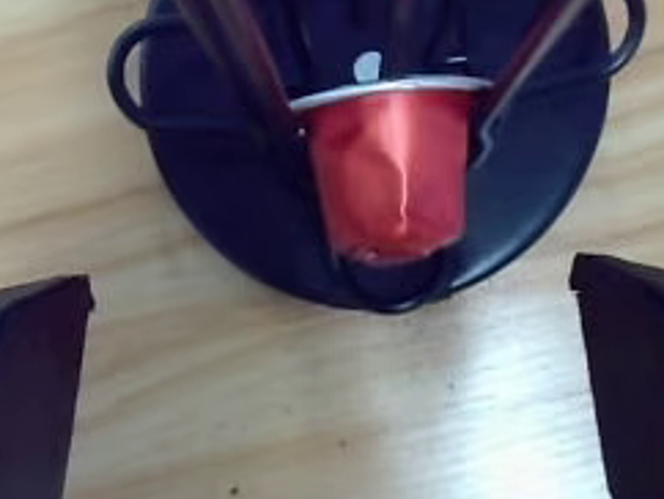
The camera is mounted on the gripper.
The red capsule is roughly 3 cm across.
In camera coordinates, the red capsule has a depth of 13 cm.
